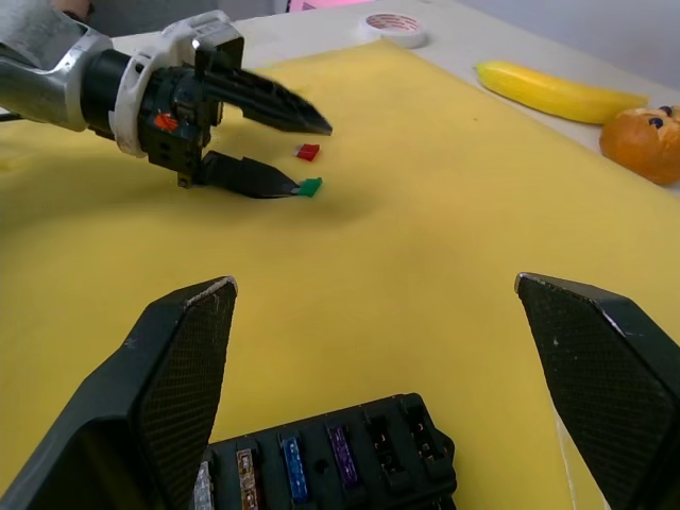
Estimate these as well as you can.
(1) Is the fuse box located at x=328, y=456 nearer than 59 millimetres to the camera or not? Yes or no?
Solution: no
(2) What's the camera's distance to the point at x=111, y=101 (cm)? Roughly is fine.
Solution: ~24 centimetres
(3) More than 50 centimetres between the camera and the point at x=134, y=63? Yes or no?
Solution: no
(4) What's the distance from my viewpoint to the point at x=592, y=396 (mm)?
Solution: ~73 millimetres
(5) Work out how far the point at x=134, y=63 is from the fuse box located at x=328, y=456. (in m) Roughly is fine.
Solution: ~0.23 metres
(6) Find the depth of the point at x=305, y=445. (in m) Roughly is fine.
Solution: ~0.15 metres
